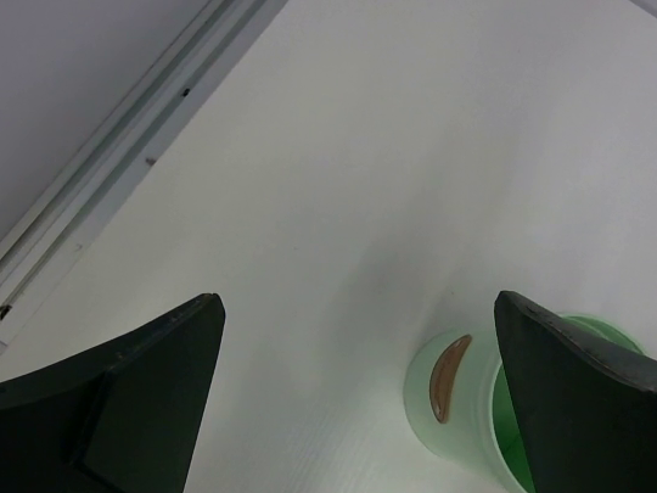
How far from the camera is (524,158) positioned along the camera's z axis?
43.8 centimetres

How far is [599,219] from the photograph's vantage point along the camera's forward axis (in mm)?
432

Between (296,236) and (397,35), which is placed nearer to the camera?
(296,236)

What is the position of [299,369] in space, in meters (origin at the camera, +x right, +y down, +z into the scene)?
(-0.022, 0.095, 0.371)

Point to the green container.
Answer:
(512, 426)

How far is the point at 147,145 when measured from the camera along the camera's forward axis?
0.415 m

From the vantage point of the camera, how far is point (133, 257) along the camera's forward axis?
0.377 m

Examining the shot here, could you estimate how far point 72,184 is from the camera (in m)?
0.414

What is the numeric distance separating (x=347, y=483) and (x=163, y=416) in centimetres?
28.8

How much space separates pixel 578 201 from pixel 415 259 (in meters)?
0.173

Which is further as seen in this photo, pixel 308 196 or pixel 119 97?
pixel 119 97

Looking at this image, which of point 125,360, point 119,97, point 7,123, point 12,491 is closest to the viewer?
point 12,491

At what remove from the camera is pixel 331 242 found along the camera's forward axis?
15.66 inches

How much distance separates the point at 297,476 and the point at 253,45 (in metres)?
0.365

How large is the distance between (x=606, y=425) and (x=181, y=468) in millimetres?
97

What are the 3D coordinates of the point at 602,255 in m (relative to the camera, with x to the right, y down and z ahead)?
(0.254, 0.008, 0.424)

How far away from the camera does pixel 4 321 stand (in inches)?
14.68

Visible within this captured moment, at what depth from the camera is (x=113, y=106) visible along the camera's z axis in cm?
43.8
